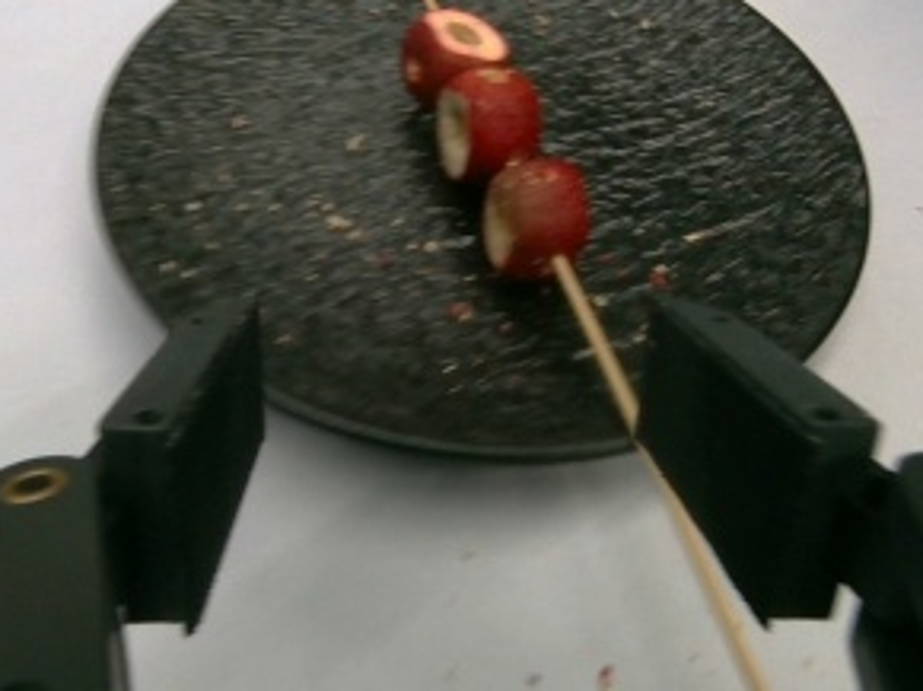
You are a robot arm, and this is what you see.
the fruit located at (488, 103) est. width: 1 inch
